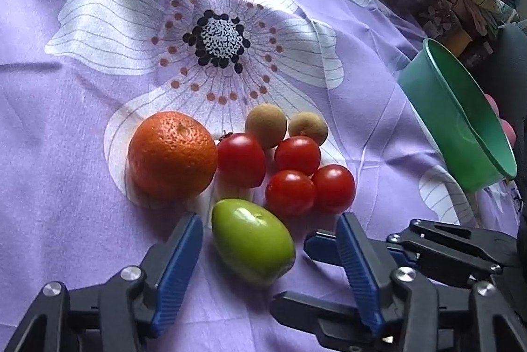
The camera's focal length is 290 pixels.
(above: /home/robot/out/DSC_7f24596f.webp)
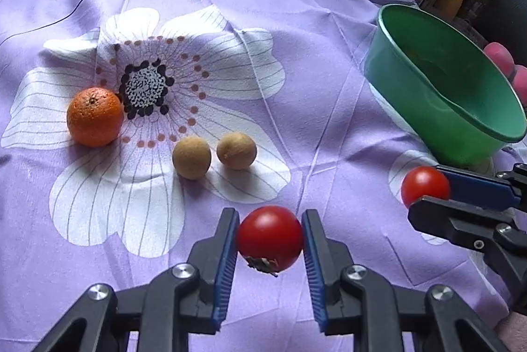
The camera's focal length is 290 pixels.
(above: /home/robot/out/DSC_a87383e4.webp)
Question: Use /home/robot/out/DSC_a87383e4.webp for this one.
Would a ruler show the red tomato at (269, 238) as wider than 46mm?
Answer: no

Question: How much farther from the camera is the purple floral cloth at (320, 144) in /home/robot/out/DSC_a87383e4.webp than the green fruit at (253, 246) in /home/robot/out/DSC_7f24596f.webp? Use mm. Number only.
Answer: 108

